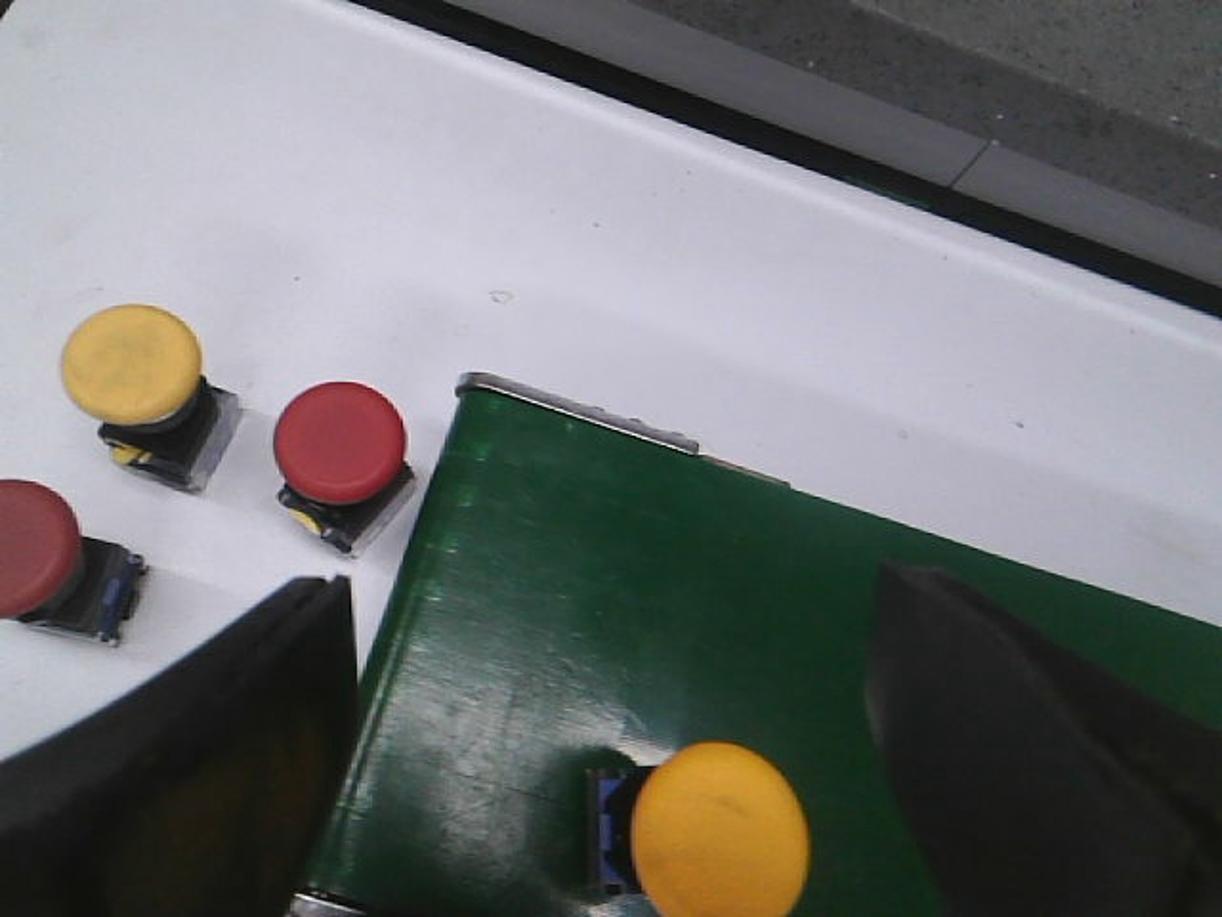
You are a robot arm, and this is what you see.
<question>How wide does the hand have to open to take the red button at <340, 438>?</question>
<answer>I'd estimate 0.04 meters.</answer>
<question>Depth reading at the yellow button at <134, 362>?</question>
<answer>0.28 meters.</answer>
